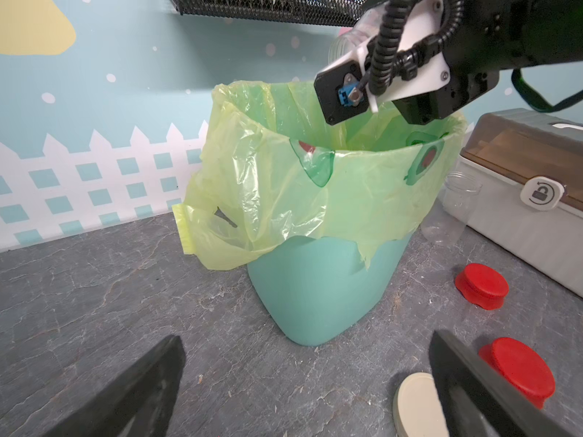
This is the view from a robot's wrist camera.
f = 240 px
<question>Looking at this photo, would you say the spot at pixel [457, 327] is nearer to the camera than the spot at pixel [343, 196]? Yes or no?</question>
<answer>no</answer>
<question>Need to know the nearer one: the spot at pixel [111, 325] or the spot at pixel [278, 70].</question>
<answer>the spot at pixel [111, 325]</answer>
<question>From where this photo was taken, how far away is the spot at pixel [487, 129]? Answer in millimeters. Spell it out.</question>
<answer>four hundred fifty-five millimetres</answer>
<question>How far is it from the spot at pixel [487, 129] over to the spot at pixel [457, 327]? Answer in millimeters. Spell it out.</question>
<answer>three hundred sixty-one millimetres</answer>
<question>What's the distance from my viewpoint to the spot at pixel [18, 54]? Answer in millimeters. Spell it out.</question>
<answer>three hundred fifty-one millimetres</answer>
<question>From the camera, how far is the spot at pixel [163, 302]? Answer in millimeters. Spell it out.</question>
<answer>three hundred sixty-four millimetres</answer>
